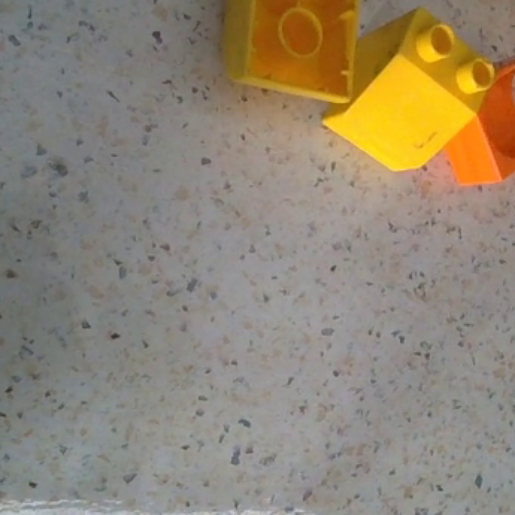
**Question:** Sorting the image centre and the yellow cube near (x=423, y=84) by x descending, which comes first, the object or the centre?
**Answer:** the object

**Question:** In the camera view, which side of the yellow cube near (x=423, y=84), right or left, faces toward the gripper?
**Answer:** left

